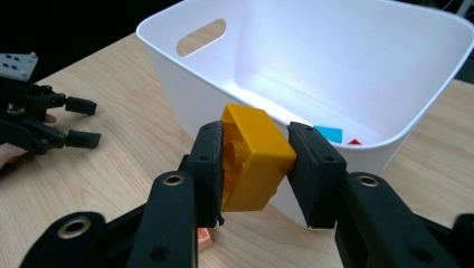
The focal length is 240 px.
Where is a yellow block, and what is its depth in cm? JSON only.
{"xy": [258, 158], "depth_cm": 8.9}
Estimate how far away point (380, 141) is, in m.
0.29
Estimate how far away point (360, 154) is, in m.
0.12
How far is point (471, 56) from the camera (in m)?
1.40
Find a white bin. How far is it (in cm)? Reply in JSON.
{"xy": [344, 64], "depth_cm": 28.5}
